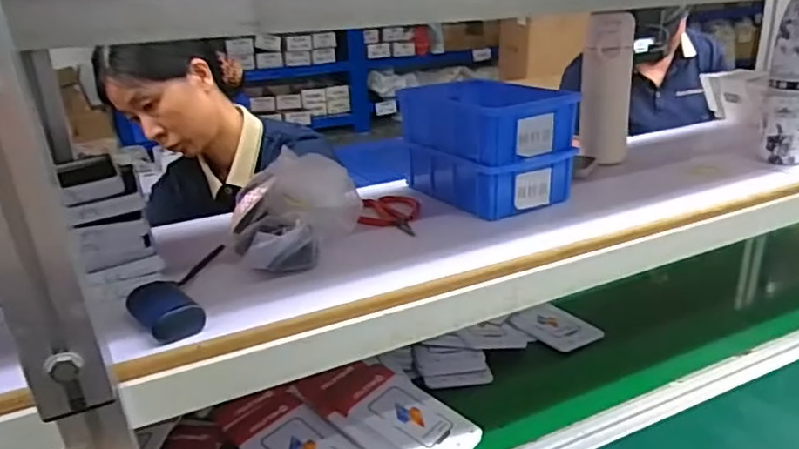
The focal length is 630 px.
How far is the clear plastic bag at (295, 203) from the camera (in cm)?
60.0
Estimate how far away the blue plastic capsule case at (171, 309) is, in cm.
50.4
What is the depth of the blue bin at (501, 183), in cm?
77.4
